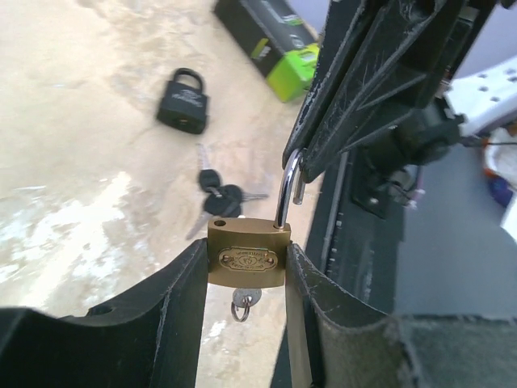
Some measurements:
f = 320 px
Q: To make the key at x=246, y=298 as far from the camera as the black padlock at x=183, y=105, which way would the key at x=246, y=298 need to move, away from the camera or toward the camera?
A: away from the camera
Q: Would it be accurate to say the key at x=246, y=298 is farther from the camera than the black padlock at x=183, y=105?
A: no
